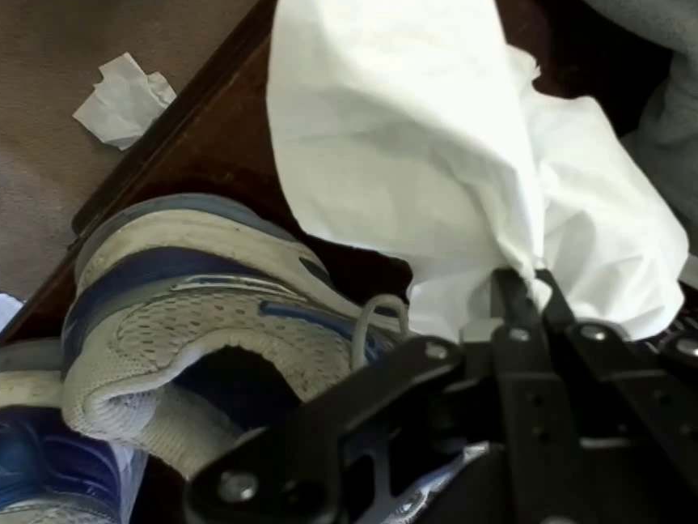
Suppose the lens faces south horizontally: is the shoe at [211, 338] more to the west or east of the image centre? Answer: east
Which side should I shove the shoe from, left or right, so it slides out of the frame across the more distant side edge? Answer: left
